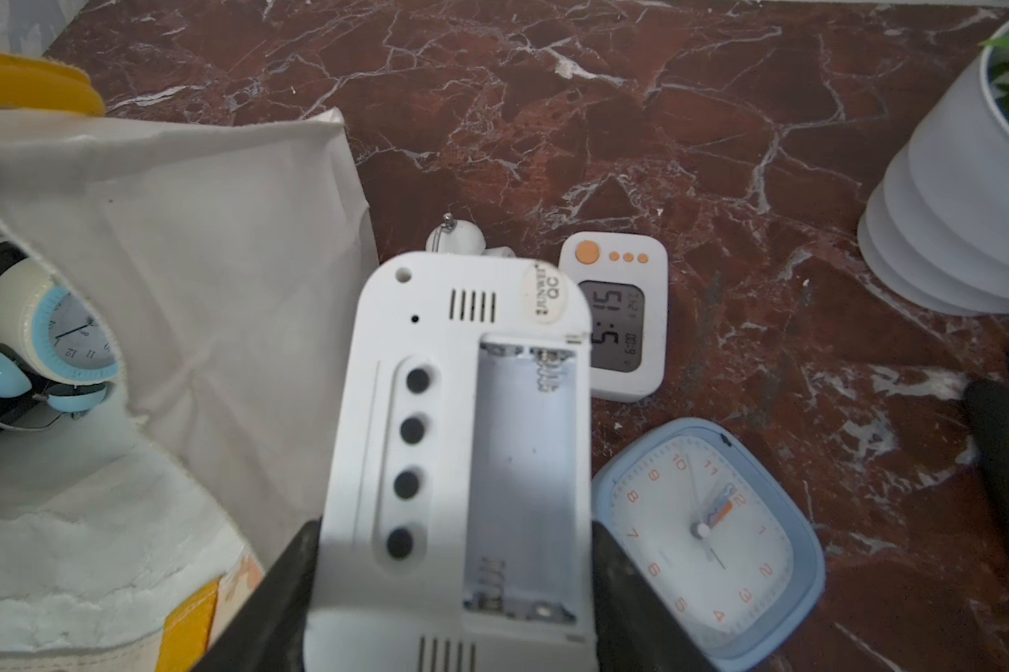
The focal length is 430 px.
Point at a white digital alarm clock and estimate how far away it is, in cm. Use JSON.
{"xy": [614, 264], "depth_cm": 27.3}
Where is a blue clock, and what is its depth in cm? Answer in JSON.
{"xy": [706, 523], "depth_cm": 21.3}
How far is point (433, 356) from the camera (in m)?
0.09
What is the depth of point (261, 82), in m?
0.46
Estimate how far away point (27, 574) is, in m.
0.22
